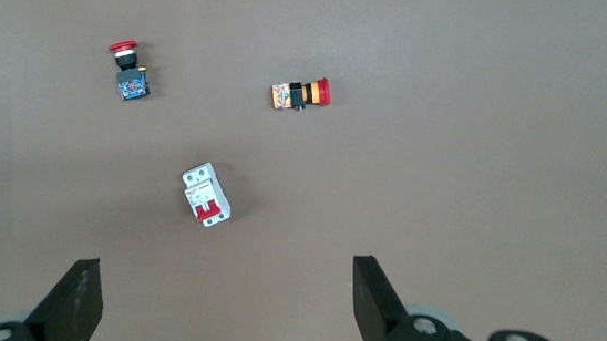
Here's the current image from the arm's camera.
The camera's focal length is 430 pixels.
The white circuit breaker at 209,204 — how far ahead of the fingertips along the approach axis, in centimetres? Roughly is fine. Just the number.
38
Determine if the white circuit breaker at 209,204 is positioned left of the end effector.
yes
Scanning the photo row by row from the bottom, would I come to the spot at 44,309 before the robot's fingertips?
yes
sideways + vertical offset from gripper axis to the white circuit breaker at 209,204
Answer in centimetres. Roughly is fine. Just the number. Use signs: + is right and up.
-4, -11
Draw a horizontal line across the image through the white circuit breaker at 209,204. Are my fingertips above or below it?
below
